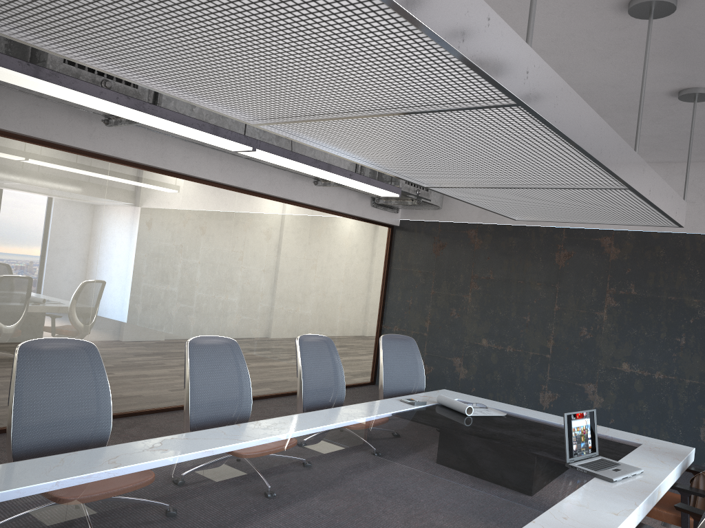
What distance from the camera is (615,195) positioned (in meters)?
3.79

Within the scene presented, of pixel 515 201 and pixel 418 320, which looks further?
pixel 418 320

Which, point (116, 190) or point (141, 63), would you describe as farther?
point (116, 190)

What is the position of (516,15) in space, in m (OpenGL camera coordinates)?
(1.02, 1.54, -3.78)

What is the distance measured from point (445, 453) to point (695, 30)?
9.63 ft

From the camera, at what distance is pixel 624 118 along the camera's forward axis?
561 cm

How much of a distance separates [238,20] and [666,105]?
4.55 meters

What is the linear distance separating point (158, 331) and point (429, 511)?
4.39m

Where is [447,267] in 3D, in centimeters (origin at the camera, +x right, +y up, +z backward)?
(135, -4, -872)

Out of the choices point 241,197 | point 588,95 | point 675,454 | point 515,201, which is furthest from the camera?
point 241,197

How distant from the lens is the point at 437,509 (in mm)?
2434

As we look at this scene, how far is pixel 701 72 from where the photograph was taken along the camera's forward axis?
433cm

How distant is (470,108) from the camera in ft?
7.33

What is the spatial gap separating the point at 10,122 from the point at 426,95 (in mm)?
3923

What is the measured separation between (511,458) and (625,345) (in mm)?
4558

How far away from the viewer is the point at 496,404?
4798 mm

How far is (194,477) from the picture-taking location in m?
2.48

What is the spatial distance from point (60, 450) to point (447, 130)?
2.29 meters

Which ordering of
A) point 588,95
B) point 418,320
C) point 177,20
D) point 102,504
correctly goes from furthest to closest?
point 418,320 > point 588,95 > point 102,504 > point 177,20

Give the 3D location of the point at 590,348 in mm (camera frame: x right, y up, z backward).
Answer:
(2902, -1037, -7450)

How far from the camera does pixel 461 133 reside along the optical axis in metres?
2.70

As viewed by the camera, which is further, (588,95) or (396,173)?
(588,95)

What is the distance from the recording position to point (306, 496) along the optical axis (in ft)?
7.93
